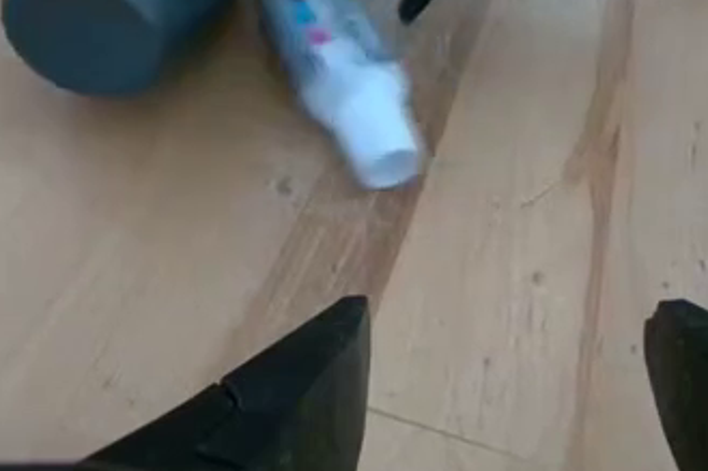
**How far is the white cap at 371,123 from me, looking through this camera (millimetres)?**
approximately 158 millimetres

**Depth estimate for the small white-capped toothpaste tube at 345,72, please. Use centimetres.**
approximately 16.2 centimetres

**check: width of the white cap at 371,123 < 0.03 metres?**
yes

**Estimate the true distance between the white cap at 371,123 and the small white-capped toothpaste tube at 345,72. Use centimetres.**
approximately 1.4 centimetres

